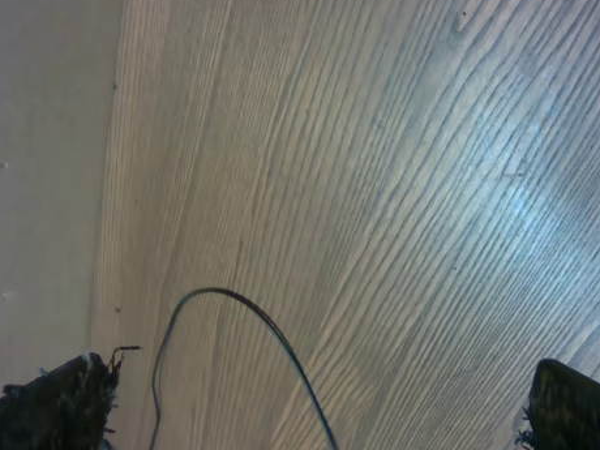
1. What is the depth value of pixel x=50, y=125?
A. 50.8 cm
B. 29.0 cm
A.
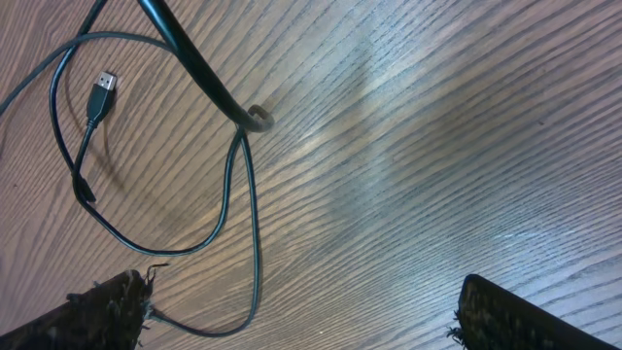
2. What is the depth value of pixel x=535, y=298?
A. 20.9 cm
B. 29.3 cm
A.
